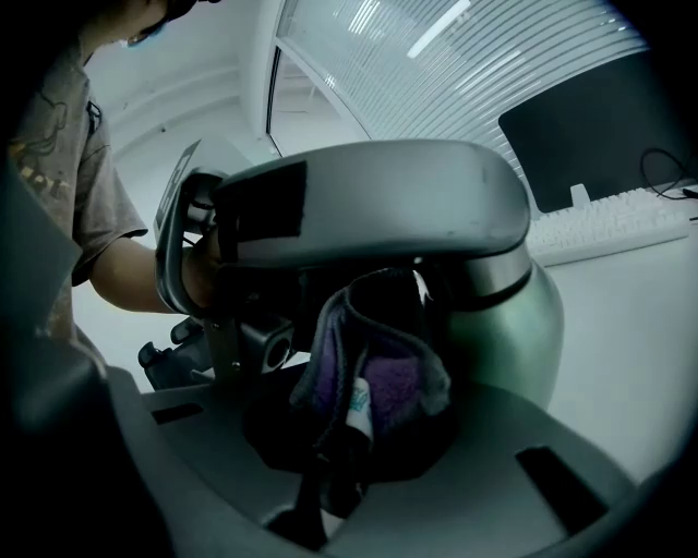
* **the point at (x=237, y=161) camera depth:** 88 millimetres
* **d(the point at (x=237, y=161), the point at (x=438, y=226)):** 134 millimetres
* **distance camera to the point at (x=437, y=223):** 39 millimetres
* **depth at the point at (x=285, y=331):** 99 millimetres
* **depth reading for the point at (x=459, y=194):** 36 millimetres
